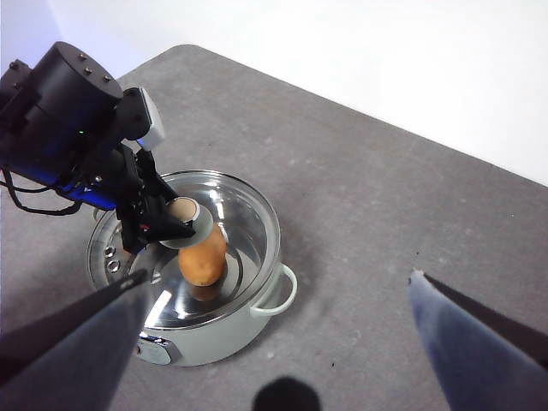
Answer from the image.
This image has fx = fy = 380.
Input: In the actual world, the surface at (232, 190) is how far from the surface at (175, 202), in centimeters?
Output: about 11.3cm
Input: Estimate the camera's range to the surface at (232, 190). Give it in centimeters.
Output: about 55.2cm
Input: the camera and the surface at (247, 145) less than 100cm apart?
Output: yes
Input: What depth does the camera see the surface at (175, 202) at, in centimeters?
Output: about 45.4cm
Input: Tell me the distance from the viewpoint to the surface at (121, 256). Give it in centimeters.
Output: about 51.1cm
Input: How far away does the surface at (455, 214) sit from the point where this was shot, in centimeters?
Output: about 69.6cm
